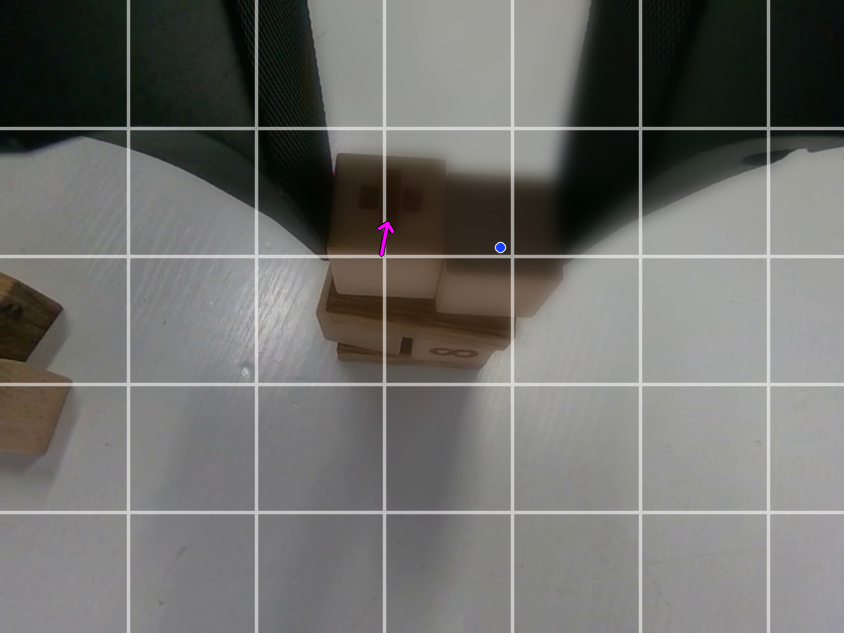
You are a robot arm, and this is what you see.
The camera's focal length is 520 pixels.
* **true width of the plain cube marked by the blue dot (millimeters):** 29
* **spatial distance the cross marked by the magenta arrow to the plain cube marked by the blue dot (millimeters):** 30
